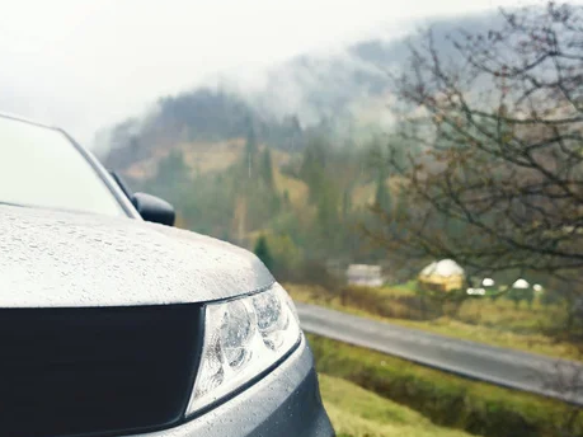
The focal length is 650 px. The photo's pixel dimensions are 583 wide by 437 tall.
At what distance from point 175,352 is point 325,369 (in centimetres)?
3698

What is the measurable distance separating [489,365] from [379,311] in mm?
12234

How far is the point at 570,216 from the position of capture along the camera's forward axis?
9.64m

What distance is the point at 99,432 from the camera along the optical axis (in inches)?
40.4

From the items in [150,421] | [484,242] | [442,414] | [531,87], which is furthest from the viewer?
[442,414]

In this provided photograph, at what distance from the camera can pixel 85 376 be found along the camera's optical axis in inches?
40.9

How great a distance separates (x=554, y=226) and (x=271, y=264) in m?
44.8

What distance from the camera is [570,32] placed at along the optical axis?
812 centimetres

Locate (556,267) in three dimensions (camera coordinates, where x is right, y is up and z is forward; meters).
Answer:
(4.17, -0.77, 10.27)

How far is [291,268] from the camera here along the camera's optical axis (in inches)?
2184

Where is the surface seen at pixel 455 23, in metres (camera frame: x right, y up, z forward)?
(2.35, 2.79, 9.38)

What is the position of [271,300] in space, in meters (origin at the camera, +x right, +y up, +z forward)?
(-0.05, -0.20, 1.56)

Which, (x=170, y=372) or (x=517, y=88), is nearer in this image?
(x=170, y=372)

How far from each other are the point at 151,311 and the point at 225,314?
0.69ft

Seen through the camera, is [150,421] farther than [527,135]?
No

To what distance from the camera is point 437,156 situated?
32.7 ft

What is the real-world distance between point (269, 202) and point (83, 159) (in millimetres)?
64525

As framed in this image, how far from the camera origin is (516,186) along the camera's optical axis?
965 centimetres

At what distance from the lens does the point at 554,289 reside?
11.8 m

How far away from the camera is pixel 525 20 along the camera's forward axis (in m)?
8.36

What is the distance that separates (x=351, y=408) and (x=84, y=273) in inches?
631

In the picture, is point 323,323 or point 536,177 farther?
point 323,323

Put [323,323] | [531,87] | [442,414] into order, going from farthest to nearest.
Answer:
[323,323] → [442,414] → [531,87]
